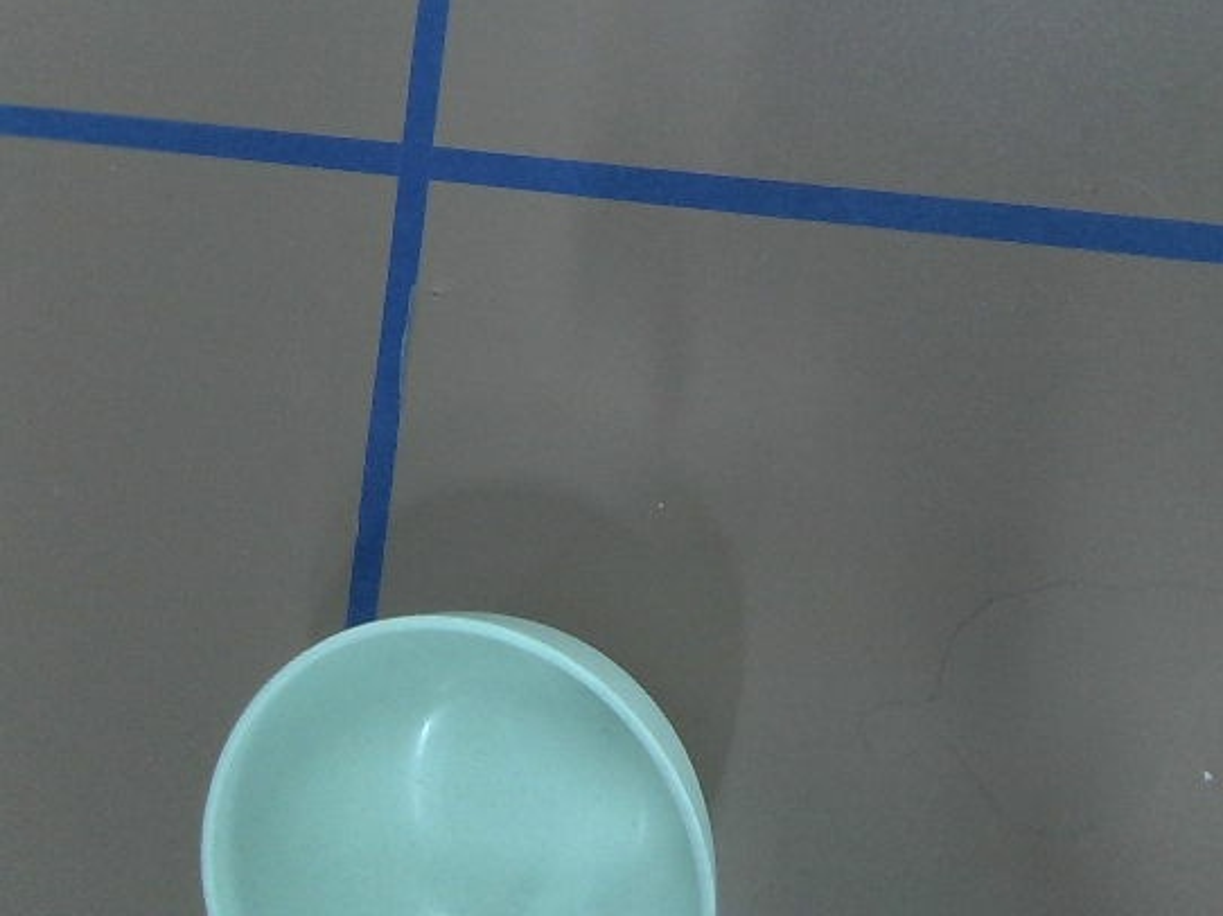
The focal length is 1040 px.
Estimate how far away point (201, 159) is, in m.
0.326
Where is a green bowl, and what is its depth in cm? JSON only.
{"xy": [434, 763], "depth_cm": 30.3}
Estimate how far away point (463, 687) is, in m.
0.298
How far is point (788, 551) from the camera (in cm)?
29.5
